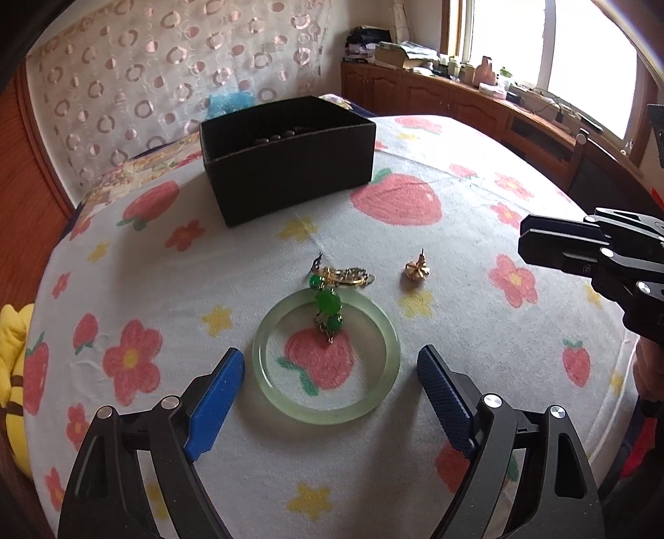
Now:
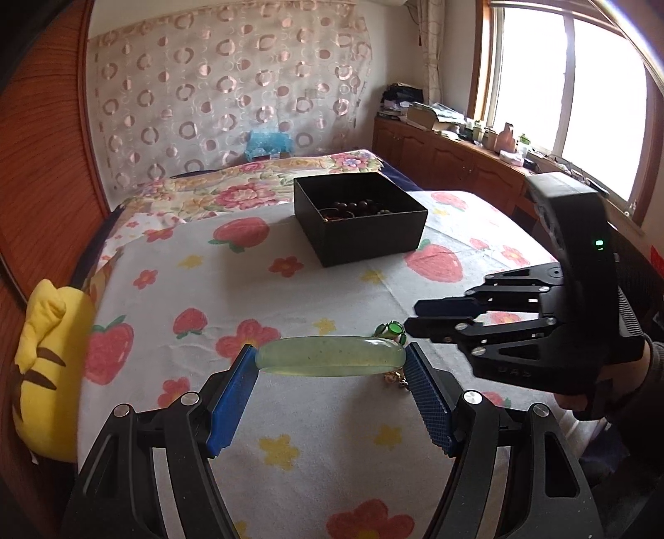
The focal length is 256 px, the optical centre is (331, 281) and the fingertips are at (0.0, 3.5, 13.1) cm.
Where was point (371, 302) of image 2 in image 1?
[291, 272]
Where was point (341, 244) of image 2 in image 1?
[243, 189]
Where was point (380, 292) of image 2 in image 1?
[306, 252]
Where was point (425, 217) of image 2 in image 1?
[373, 136]
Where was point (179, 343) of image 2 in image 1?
[77, 360]
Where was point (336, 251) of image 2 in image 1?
[238, 200]
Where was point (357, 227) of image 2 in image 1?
[261, 160]
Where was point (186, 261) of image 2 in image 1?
[93, 253]
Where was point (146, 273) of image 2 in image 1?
[62, 277]
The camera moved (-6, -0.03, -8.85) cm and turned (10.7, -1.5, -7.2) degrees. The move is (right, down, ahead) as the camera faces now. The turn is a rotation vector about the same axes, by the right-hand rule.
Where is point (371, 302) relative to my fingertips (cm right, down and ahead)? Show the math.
Same point in image 1: (291, 272)
Lens distortion: small
With the camera's turn undone = (291, 272) rotated by (-10.7, 1.5, 7.2) degrees = (296, 315)
Disparity in x = 296 − 371 = -75 px
Pixels from centre = 296 − 331 = -35 px
Depth = (focal length × move right − pixels from centre × move ahead) ÷ disparity = (256 × (-6) − (-35) × (-8.85)) ÷ (-75) = (-1536 − 309.75) ÷ (-75) = -1845.75 ÷ (-75) = 24.6 cm
Right of the camera = (x − centre x) × depth ÷ focal length = (371 − 331) × 24.6 ÷ 256 = 3.8 cm
Down from the camera = (y − centre y) × depth ÷ focal length = (302 − 281) × 24.6 ÷ 256 = 2.0 cm
Offset = (right, down, depth) − fingertips = (3.8, 2.0, 24.6) − (0.0, 3.5, 13.1) = (3.8, -1.5, 11.5) cm
Between the fingers? no
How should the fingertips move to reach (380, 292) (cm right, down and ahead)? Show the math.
Same point in image 1: (306, 252)
Lens distortion: small
With the camera's turn undone = (306, 252) rotated by (-10.7, 1.5, 7.2) degrees = (314, 297)
Disparity in x = 314 − 380 = -66 px
Pixels from centre = 314 − 331 = -17 px
Depth = (focal length × move right − pixels from centre × move ahead) ÷ disparity = (256 × (-6) − (-17) × (-8.85)) ÷ (-66) = (-1536 − 150.45) ÷ (-66) = -1686.45 ÷ (-66) = 25.6 cm
Right of the camera = (x − centre x) × depth ÷ focal length = (380 − 331) × 25.6 ÷ 256 = 4.9 cm
Down from the camera = (y − centre y) × depth ÷ focal length = (292 − 281) × 25.6 ÷ 256 = 1.1 cm
Offset = (right, down, depth) − fingertips = (4.9, 1.1, 25.6) − (0.0, 3.5, 13.1) = (4.9, -2.4, 12.5) cm
Between the fingers? no
